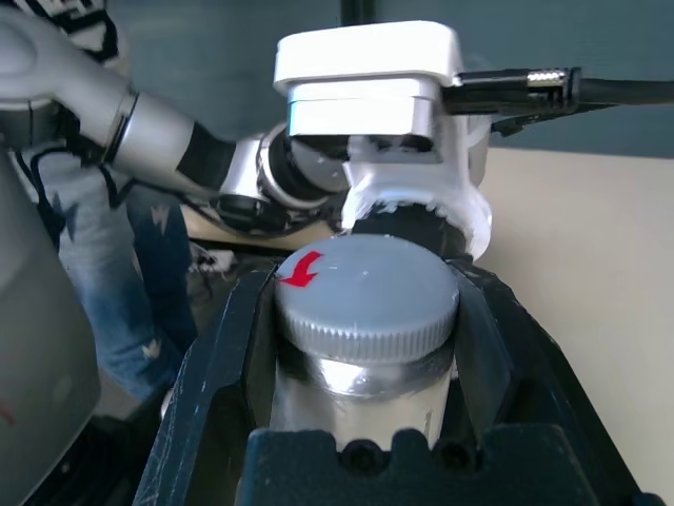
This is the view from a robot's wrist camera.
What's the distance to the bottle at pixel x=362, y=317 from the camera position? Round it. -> 0.10 m.
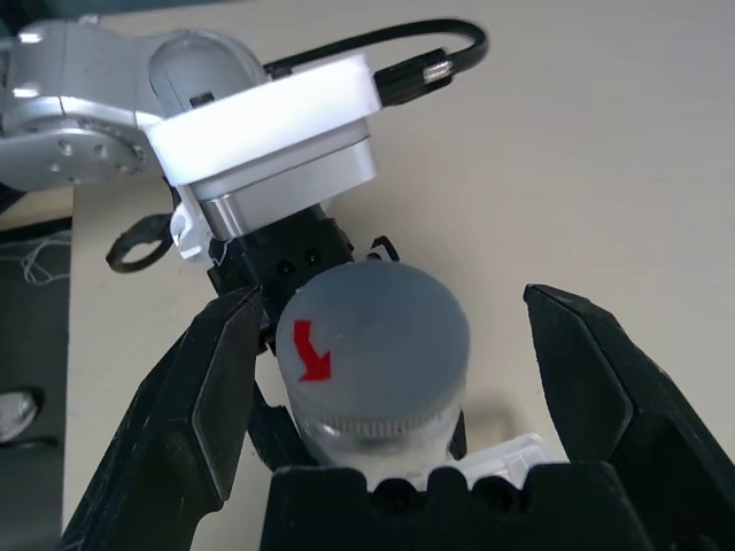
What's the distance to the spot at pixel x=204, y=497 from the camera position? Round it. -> 0.08 m.
